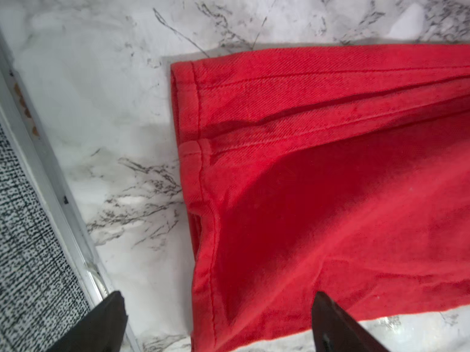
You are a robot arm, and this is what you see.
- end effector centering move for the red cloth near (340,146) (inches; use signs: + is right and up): [+4, +2]
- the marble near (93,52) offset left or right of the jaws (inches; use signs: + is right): -3
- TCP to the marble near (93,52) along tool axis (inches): 3
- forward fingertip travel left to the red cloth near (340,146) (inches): 3
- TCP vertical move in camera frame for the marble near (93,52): up
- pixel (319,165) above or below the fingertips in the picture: above
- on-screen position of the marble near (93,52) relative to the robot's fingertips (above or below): above
